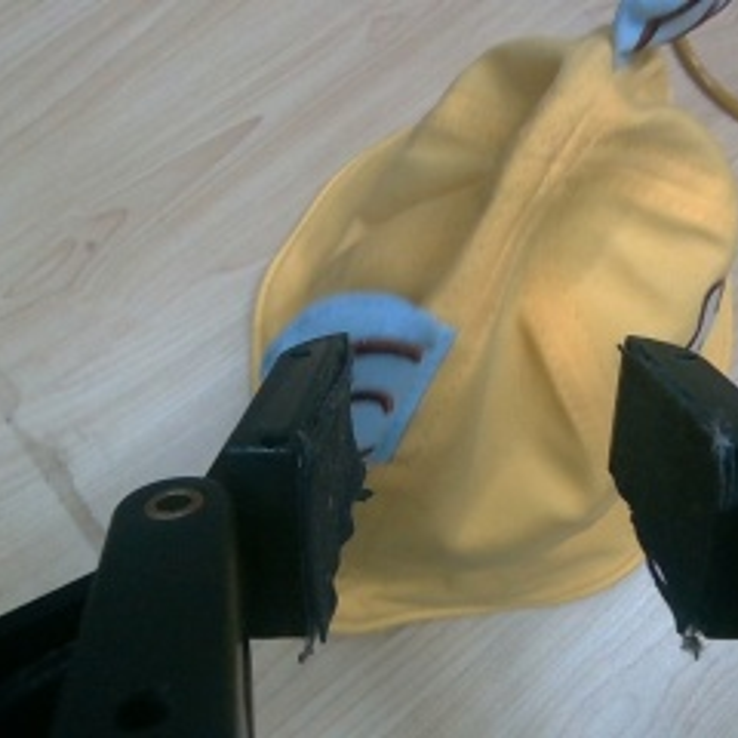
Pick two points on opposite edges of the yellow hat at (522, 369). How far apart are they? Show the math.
Real span ≈ 17.3 cm
Opposite edges: (440, 104), (591, 591)
Span in pixels = sqrt((591 - 440)^2 + (591 - 104)^2) = 510 px
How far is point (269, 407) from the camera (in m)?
0.084
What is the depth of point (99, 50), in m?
0.310
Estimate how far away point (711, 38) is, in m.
0.306
